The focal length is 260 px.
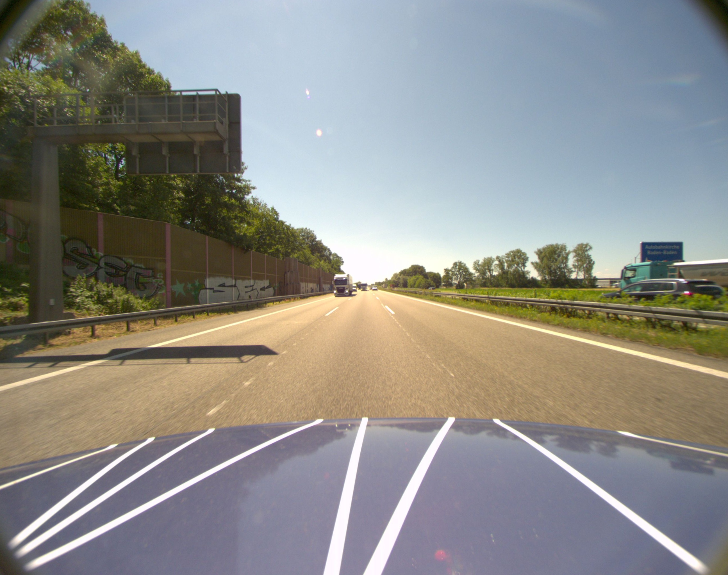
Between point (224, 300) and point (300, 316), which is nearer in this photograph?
point (300, 316)

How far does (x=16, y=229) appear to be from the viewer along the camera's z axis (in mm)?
12295

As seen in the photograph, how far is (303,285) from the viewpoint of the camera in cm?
4568

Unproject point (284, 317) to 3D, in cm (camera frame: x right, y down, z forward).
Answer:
(-468, 158, 1473)

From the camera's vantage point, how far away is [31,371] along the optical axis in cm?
578

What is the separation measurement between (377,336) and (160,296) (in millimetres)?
15479

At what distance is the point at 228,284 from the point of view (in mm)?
23808

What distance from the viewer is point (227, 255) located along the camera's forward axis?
23.5 m

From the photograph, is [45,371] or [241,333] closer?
[45,371]

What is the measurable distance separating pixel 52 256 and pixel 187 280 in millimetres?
9507

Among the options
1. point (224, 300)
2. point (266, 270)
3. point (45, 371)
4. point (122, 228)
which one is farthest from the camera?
point (266, 270)

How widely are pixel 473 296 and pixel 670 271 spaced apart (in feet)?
40.1

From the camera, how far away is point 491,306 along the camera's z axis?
16434 millimetres

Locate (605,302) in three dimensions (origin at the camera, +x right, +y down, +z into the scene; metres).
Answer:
(8.13, 0.41, 8.67)

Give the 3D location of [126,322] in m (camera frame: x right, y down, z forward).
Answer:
(-9.51, 1.28, 10.19)

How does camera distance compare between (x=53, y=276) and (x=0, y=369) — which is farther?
(x=53, y=276)

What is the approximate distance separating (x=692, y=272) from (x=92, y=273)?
116 ft

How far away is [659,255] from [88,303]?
44689 mm

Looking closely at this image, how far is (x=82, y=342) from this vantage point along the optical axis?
895 cm

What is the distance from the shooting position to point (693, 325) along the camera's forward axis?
6223mm

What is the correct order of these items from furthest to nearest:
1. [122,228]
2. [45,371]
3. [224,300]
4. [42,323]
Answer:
[224,300]
[122,228]
[42,323]
[45,371]

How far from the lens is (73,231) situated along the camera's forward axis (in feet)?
44.6

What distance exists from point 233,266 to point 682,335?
91.0ft
